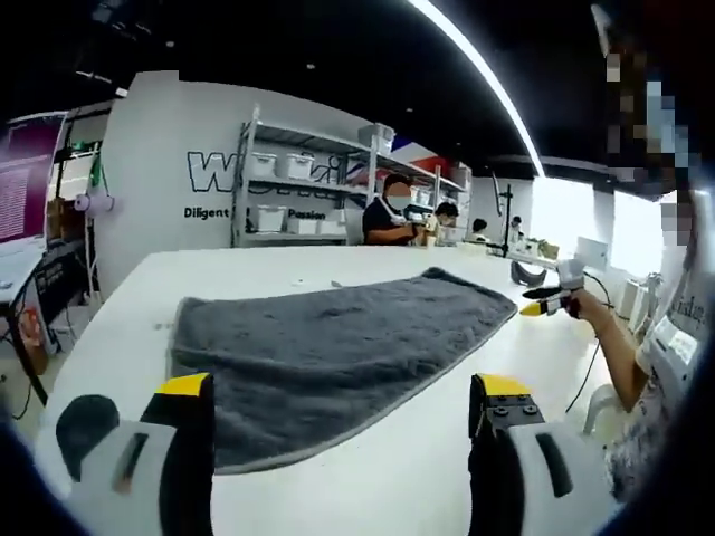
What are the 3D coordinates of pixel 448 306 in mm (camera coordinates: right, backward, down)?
(212, -465, 78)

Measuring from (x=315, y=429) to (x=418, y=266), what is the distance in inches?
31.94

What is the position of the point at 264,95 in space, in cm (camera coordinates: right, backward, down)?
(-105.1, -219.3, -217.1)

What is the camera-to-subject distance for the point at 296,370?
21.5cm

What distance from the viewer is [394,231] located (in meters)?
1.637

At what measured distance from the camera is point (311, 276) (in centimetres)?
63.1

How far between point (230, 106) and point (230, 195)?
1.122 metres

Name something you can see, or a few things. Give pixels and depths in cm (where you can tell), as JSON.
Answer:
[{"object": "grey towel", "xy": [335, 341], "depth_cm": 29.9}, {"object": "white table", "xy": [144, 279]}]

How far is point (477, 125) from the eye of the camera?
9.919 ft

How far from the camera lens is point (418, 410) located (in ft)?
0.616

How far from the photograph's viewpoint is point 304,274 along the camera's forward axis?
64.5 centimetres

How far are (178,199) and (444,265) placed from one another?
257.7cm

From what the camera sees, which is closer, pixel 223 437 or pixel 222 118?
pixel 223 437

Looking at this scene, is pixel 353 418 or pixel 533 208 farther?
pixel 533 208

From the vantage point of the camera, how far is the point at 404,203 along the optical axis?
1783 millimetres

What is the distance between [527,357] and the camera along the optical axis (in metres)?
0.261

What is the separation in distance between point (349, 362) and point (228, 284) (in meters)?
0.384

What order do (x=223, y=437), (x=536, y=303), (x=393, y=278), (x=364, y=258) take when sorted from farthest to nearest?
(x=364, y=258) > (x=393, y=278) > (x=536, y=303) > (x=223, y=437)
